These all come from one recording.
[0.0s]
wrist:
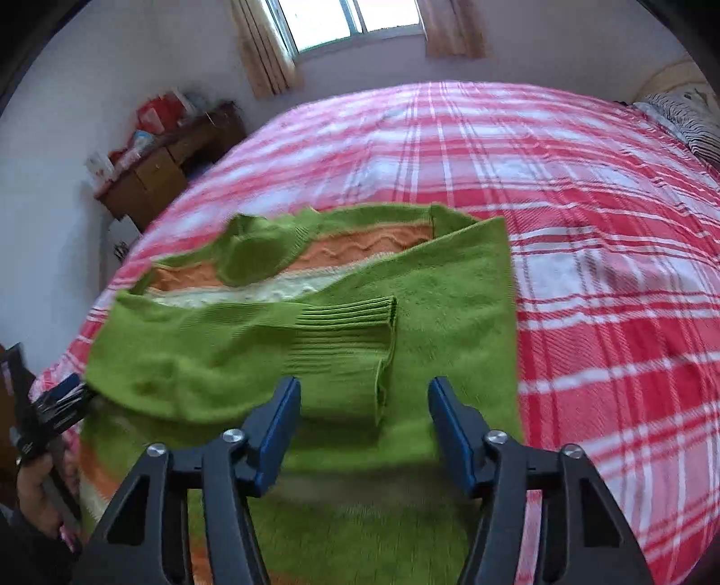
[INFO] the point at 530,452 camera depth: 6.8 cm
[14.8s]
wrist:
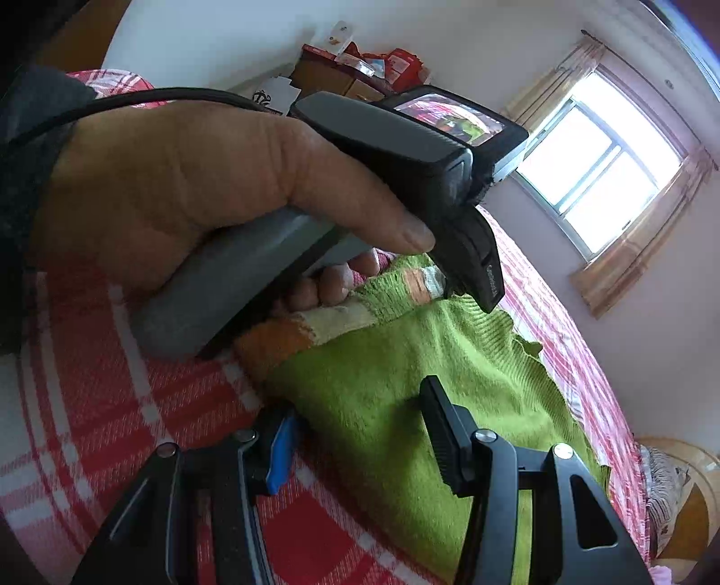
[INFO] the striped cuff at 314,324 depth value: 11.8 cm
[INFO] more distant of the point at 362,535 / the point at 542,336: the point at 542,336
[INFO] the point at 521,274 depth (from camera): 65.0 cm
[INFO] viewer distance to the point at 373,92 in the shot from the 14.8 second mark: 116.5 cm
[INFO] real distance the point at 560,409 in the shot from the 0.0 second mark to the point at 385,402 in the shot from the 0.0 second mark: 9.4 cm
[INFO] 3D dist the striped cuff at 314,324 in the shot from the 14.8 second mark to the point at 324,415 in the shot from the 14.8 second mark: 4.0 cm
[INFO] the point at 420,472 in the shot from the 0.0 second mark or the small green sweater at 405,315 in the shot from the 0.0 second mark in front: the point at 420,472 in the shot from the 0.0 second mark
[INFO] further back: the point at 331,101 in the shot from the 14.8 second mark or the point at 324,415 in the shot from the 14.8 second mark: the point at 324,415 in the shot from the 14.8 second mark
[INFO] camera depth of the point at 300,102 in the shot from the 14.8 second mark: 7.6 cm
